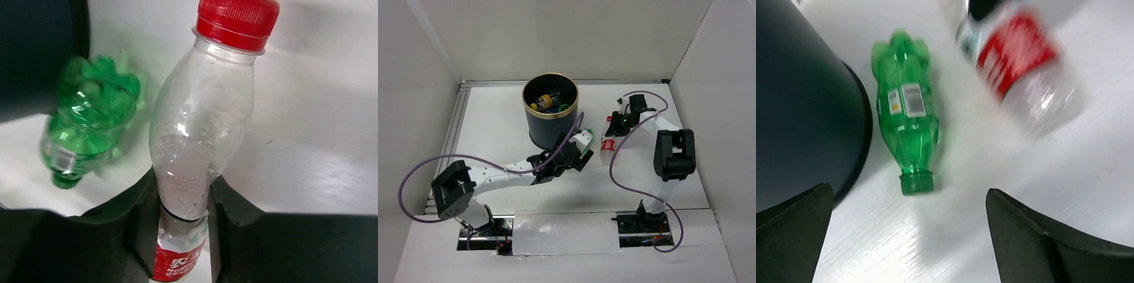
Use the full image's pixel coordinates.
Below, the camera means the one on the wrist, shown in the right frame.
[INFO] the green bottle @ 907,116 width, estimated: 2 inches.
[INFO] the green bottle @ 907,116 long side: 6 inches.
